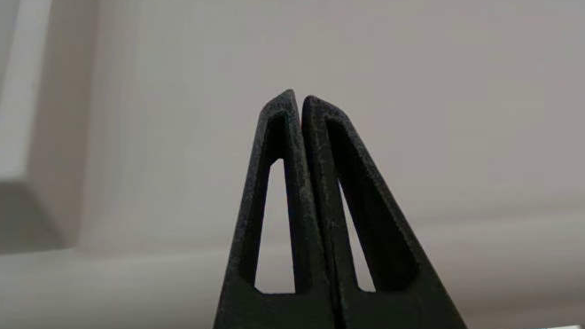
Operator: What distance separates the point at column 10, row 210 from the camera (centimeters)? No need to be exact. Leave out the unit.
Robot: 20
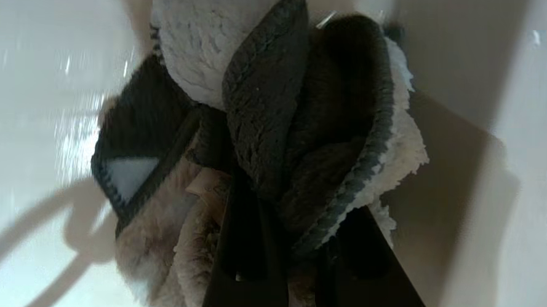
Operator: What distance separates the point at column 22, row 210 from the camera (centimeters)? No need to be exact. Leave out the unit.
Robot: 14
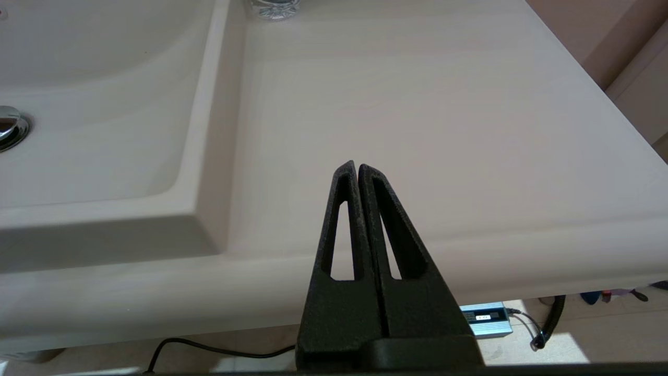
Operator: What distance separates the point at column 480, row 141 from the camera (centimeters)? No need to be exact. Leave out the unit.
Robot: 32
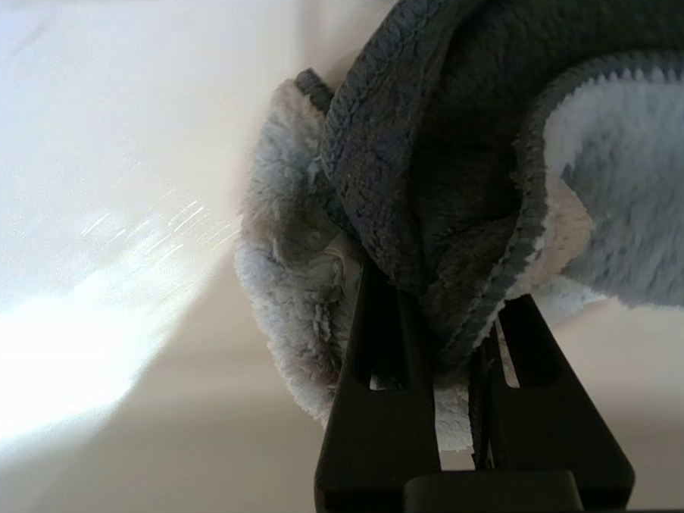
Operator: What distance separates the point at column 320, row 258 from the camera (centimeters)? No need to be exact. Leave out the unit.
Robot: 14
